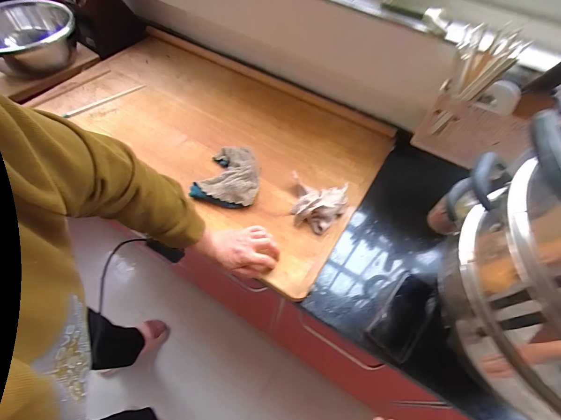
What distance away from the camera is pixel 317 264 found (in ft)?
1.866

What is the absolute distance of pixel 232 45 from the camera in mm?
861

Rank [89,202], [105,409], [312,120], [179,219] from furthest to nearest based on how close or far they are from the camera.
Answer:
1. [105,409]
2. [312,120]
3. [179,219]
4. [89,202]

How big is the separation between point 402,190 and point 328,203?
0.837 ft

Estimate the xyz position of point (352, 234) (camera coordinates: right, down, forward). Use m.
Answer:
(0.185, 0.062, 0.737)

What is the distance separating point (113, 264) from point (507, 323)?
1.437 metres

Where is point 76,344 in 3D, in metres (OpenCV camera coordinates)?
(-0.231, 0.153, 0.327)

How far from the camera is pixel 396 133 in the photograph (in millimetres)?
742

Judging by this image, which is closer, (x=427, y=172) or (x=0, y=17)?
(x=427, y=172)

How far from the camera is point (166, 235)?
1.545 ft

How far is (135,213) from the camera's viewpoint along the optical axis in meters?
0.415

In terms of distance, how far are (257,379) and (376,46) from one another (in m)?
1.149

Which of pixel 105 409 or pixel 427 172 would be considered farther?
pixel 105 409

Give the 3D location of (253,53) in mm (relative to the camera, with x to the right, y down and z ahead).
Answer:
(-80, -459, 843)

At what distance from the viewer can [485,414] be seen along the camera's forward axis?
46.5 centimetres

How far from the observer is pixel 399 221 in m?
0.715

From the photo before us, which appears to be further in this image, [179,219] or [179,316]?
[179,316]

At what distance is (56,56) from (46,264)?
2.825ft

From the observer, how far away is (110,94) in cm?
82.7

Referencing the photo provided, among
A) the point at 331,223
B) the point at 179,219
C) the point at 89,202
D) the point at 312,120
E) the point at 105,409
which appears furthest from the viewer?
the point at 105,409

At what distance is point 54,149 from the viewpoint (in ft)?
0.909

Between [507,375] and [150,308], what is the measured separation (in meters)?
1.237

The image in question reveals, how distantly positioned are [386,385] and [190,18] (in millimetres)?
1347
